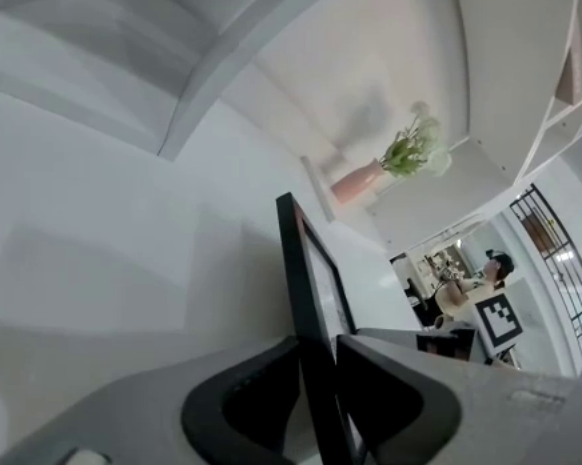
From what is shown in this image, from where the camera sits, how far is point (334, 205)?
0.424 meters

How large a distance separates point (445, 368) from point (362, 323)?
235 millimetres

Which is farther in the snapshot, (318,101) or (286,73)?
(318,101)

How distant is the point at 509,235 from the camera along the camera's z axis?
258.6 cm

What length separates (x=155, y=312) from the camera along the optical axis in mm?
103

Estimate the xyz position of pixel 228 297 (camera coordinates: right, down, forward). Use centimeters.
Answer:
(-4.7, 4.8, 14.6)

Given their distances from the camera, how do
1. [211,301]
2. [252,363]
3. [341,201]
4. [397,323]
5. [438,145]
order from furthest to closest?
1. [341,201]
2. [397,323]
3. [438,145]
4. [211,301]
5. [252,363]

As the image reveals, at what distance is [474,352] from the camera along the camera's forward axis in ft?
0.408

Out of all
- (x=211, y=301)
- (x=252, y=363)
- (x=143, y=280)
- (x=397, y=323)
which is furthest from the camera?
(x=397, y=323)

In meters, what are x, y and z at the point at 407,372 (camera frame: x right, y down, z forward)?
(0.042, 0.053, 0.057)

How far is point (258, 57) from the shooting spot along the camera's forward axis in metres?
0.286

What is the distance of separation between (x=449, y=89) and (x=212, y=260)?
0.670 m

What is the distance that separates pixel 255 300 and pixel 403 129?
595 millimetres

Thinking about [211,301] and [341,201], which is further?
[341,201]

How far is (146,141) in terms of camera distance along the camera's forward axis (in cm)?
14.8

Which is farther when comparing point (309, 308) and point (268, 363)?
point (309, 308)

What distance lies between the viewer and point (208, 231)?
16.5 centimetres

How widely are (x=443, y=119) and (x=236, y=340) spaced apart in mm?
734

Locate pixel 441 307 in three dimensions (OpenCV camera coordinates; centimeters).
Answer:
(111.5, 56.7, 120.7)

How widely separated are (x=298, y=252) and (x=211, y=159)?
16.1 centimetres

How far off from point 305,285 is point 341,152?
1.604 ft

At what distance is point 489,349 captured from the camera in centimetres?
11.7

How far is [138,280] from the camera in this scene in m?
0.105
